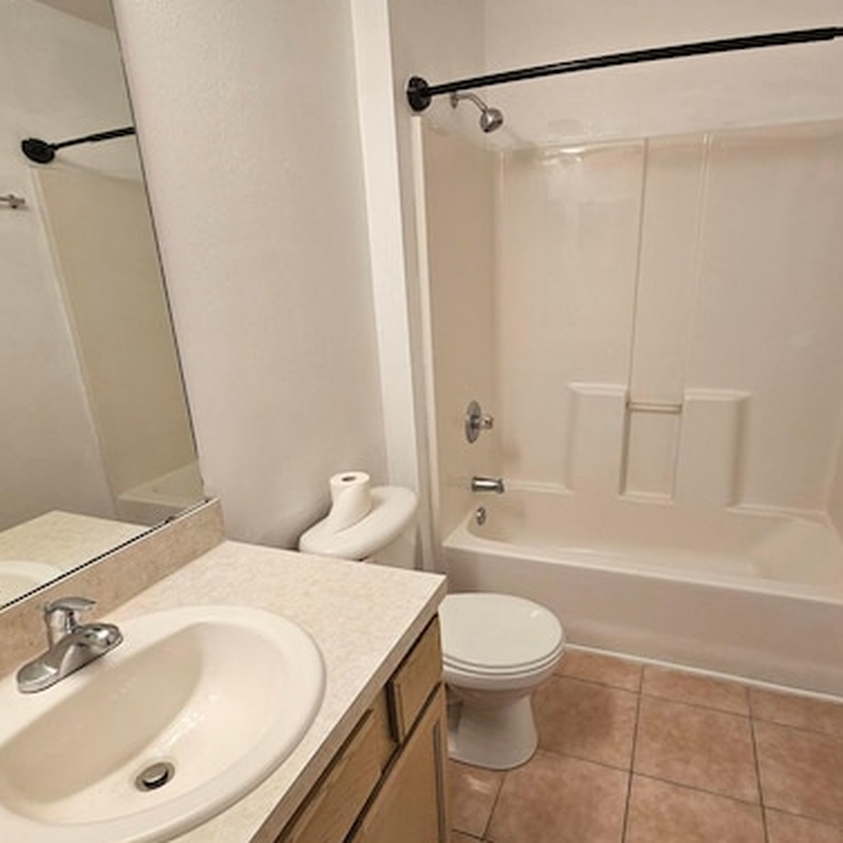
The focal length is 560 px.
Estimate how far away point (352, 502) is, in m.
1.441
